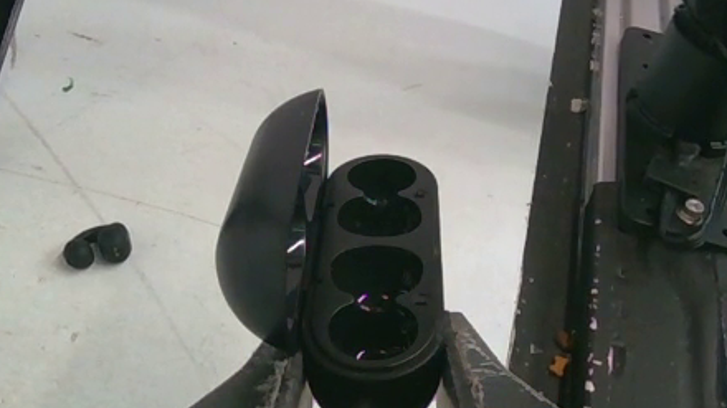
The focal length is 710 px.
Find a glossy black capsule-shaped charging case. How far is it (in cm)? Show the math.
Location: (327, 238)
Edges: (237, 189), (443, 340)
Apparent size = √((443 − 237)² + (340 − 189)²) = 255 px
Real size ≈ 4.4 cm
Distance = focal length × real size ÷ apparent size = 710 × 4.4 ÷ 255 = 12.3 cm
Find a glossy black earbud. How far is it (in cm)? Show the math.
Location: (108, 237)
Edges: (63, 254), (129, 240)
Apparent size = √((129 − 63)² + (254 − 240)²) = 67 px
Real size ≈ 2.7 cm
Distance = focal length × real size ÷ apparent size = 710 × 2.7 ÷ 67 = 28.6 cm
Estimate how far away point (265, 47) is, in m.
0.426
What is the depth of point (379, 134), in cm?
38.8
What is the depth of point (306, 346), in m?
0.118
